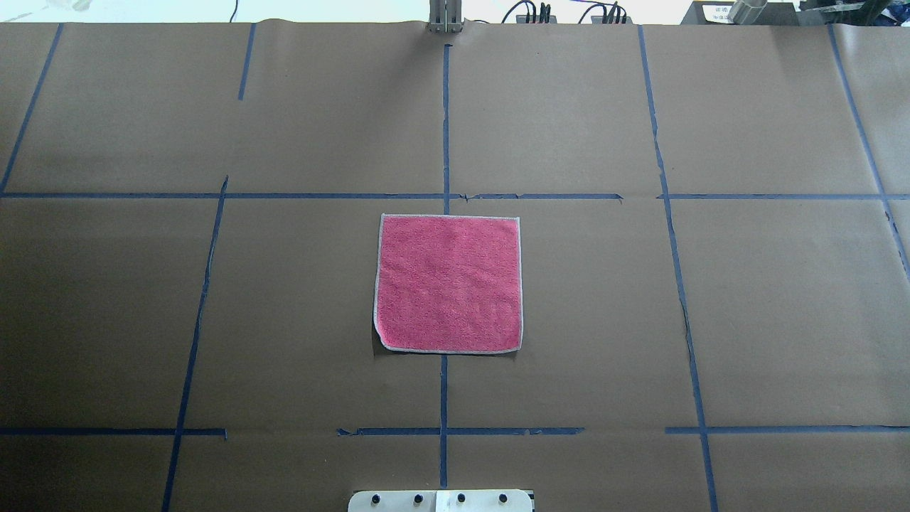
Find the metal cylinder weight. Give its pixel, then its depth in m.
(743, 12), 1.078 m
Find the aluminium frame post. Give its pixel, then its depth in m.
(445, 15), 0.990 m
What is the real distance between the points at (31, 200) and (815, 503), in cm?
137.5
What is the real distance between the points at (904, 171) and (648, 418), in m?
0.697
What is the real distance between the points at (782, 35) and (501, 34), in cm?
58.2
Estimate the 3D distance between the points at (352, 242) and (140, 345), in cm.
37.2
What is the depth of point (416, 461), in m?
0.738
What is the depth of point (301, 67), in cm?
99.5
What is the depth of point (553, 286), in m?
0.838
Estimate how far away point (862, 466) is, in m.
0.747
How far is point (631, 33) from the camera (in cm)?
103.3
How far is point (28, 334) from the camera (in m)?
0.796
